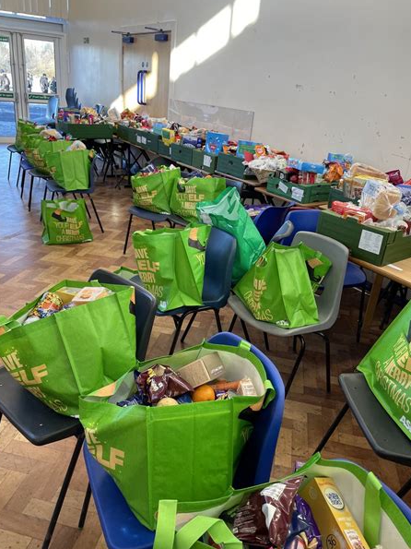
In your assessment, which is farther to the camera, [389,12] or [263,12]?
[263,12]

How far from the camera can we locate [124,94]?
732 centimetres

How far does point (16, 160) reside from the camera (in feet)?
24.7

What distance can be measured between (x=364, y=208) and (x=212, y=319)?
4.27ft

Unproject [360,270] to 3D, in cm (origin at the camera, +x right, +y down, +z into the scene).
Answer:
(102, -2, 265)

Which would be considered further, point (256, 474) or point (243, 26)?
point (243, 26)

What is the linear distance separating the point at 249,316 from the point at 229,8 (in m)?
4.29

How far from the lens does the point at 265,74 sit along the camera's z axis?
14.5 feet

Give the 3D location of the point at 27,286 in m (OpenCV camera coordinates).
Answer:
(-1.37, 0.09, 3.13)

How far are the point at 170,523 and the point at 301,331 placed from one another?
1246 millimetres

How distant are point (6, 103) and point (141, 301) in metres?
10.3

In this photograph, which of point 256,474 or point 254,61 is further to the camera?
point 254,61

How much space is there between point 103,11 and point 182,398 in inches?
330

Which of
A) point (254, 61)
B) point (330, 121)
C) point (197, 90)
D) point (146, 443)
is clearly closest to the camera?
point (146, 443)

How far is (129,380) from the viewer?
118 cm

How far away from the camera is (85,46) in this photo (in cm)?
831

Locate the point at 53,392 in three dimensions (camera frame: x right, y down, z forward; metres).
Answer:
(-0.46, 0.36, 1.23)

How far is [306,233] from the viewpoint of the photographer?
2186 millimetres

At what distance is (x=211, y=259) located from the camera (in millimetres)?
2263

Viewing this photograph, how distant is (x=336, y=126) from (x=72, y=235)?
2.72 meters

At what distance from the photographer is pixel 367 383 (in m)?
1.57

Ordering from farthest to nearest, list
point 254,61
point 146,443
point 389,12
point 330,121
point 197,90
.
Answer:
point 197,90 → point 254,61 → point 330,121 → point 389,12 → point 146,443

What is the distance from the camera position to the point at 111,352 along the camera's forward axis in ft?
4.13
